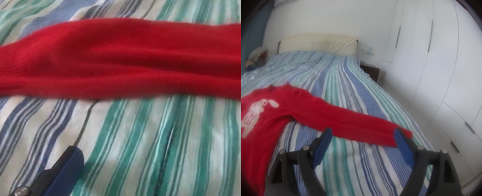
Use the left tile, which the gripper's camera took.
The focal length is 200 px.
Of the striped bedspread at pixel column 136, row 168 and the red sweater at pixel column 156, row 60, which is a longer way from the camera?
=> The red sweater.
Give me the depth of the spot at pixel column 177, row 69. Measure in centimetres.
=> 15.1 centimetres.
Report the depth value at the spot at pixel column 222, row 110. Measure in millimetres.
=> 134 millimetres.
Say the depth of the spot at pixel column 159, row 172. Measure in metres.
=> 0.111 metres.
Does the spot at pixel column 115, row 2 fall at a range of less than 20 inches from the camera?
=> Yes.
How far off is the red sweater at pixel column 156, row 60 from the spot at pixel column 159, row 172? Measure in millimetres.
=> 83 millimetres.
